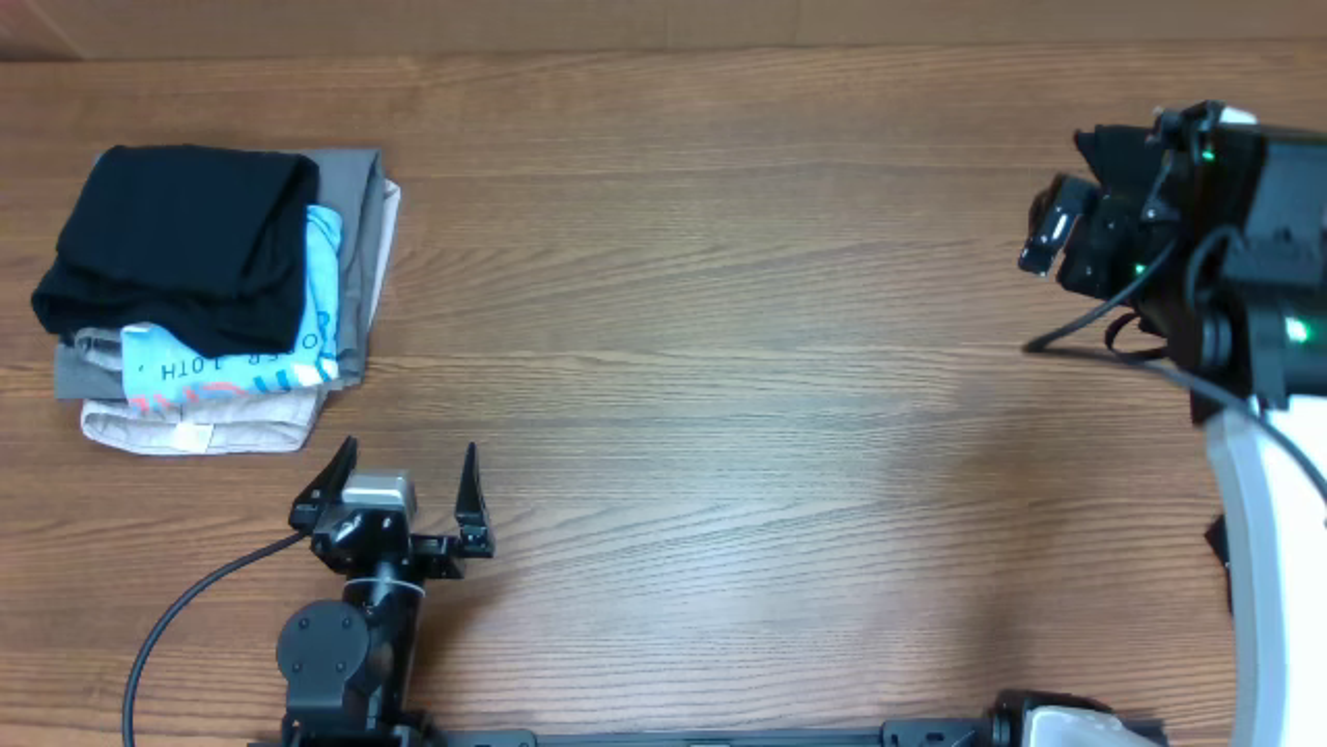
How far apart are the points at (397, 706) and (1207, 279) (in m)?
0.571
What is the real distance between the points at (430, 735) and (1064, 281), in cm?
54.7
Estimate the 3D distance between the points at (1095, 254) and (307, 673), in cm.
55.6
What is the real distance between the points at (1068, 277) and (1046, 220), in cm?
4.0
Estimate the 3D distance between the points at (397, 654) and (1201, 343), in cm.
53.3
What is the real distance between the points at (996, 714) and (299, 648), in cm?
49.6
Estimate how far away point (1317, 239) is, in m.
0.470
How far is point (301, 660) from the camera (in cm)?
57.6
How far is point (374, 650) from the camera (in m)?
0.595
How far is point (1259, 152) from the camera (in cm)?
47.3
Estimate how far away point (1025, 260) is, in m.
0.635
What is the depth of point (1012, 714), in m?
0.700
